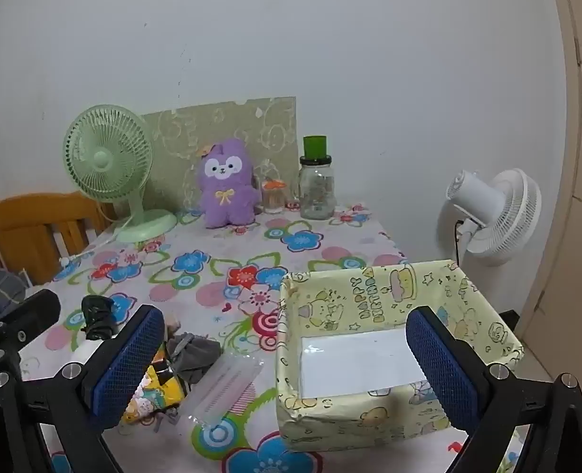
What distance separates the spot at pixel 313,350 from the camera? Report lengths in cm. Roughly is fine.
31 centimetres
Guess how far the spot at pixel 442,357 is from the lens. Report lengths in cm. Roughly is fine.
8 centimetres
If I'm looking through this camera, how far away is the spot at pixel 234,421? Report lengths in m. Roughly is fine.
0.25 metres
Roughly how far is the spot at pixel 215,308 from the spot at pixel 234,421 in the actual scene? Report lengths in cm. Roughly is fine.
19 centimetres
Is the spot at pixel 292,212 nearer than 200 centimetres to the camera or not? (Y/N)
Y
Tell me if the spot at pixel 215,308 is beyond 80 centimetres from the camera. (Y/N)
N
